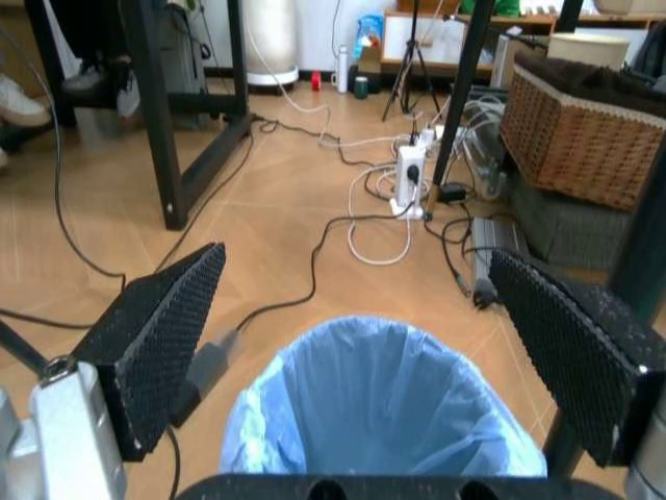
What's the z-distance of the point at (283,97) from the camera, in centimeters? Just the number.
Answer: 209.0
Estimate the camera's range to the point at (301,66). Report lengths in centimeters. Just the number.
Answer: 238.6
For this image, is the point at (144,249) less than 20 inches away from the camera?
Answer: No.
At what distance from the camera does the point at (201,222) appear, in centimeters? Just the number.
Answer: 103.5
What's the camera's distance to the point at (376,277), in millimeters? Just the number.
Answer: 863
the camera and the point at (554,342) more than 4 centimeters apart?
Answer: Yes.
